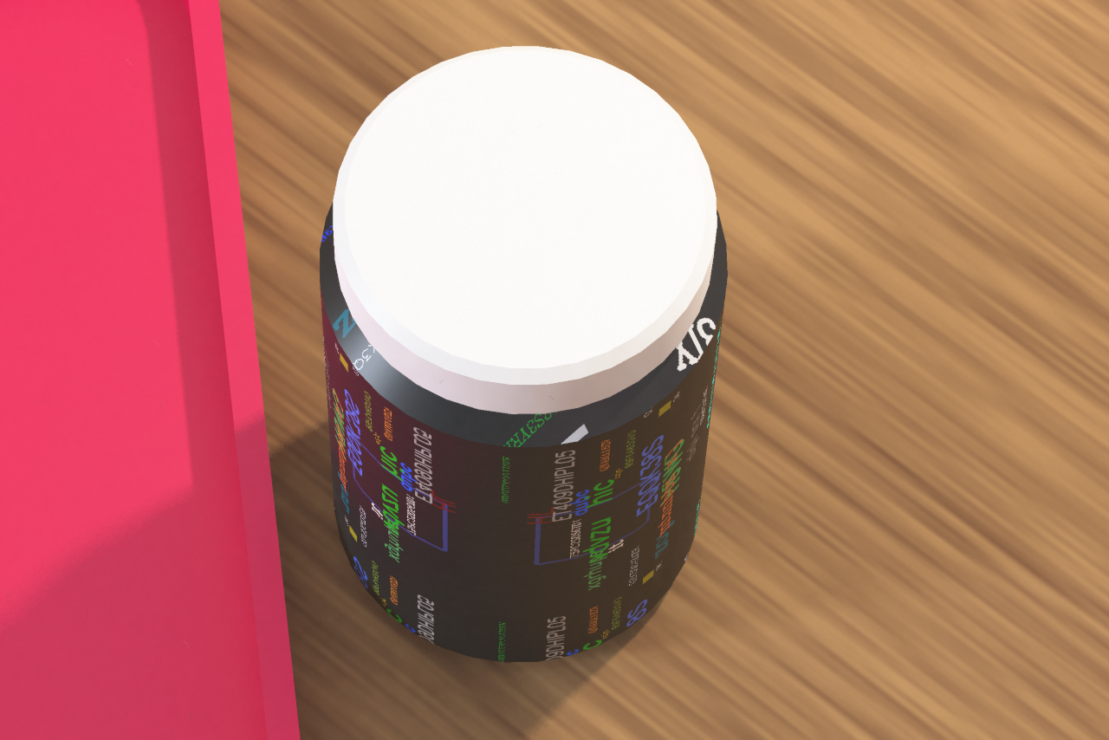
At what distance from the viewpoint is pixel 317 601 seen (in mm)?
813

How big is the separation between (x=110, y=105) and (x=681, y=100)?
113mm

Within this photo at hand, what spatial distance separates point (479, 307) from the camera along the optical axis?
70.7 cm

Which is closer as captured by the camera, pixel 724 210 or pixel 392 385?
pixel 392 385

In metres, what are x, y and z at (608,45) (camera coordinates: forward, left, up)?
(0.868, -0.011, 0.065)

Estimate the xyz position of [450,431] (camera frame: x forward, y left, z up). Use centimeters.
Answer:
(71.8, 1.7, -1.0)

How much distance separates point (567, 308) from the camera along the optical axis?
0.707m

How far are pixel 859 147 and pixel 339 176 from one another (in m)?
0.170

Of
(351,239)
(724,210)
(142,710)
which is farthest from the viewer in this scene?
(724,210)

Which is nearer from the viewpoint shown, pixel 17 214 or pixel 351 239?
pixel 351 239

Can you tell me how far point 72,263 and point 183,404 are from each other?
0.038 metres

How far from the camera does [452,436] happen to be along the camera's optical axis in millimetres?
719

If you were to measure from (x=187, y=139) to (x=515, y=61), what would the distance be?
0.142 m

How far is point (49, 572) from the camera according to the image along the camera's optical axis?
31.96 inches

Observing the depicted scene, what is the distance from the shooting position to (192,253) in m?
0.842

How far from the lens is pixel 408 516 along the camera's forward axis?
0.758 metres

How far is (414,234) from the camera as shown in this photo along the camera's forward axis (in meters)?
0.712

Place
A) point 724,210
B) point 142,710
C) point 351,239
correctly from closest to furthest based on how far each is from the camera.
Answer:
point 351,239, point 142,710, point 724,210

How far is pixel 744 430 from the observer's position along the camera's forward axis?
83.1 cm

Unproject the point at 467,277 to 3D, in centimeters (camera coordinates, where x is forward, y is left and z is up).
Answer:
(70.9, 1.4, 1.5)

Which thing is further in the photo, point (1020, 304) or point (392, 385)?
point (1020, 304)

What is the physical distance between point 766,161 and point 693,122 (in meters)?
0.017
